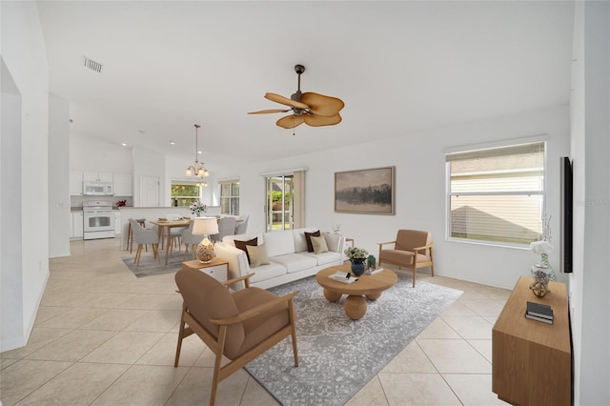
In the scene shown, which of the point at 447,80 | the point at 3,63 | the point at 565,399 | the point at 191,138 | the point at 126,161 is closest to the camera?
the point at 565,399

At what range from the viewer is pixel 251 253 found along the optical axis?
346cm

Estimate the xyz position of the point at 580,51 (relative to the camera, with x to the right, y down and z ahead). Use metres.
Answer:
(1.44, -0.79, 1.30)

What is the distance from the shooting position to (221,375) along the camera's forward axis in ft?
5.06

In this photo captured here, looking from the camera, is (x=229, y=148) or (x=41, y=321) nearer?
(x=41, y=321)

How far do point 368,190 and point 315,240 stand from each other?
6.22 feet

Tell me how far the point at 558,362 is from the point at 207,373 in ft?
7.42

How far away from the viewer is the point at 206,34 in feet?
8.70

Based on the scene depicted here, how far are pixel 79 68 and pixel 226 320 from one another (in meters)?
4.54

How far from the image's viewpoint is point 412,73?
2947mm

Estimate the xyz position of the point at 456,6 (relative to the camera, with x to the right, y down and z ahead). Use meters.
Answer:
(1.21, -1.58, 2.00)

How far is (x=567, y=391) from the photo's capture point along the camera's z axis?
4.51 feet

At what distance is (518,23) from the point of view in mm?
2119

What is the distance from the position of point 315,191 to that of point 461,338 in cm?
460

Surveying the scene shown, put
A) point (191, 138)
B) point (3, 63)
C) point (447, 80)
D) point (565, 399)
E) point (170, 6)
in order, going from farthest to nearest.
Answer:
point (191, 138), point (447, 80), point (170, 6), point (3, 63), point (565, 399)

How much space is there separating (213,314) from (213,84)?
339 centimetres

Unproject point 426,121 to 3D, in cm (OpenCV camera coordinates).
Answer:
(202, -136, 416)

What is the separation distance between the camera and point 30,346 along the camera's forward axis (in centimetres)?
221

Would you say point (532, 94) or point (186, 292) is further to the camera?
point (532, 94)

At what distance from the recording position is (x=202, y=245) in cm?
314

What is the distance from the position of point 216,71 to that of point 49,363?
3457 millimetres

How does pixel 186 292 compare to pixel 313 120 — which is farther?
pixel 313 120

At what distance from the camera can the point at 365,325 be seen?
8.63 feet
